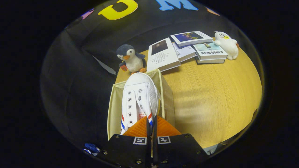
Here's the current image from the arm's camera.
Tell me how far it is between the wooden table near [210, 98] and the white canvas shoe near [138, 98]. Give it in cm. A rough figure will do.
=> I'd say 29 cm.
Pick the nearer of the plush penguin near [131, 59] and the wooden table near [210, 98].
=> That's the wooden table.
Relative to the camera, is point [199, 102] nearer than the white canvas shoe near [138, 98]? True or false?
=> False
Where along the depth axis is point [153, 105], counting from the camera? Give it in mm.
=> Close to 134 mm.
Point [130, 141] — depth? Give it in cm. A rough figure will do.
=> Point [130, 141] sits about 6 cm away.
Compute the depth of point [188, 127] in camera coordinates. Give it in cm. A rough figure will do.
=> Depth: 24 cm.
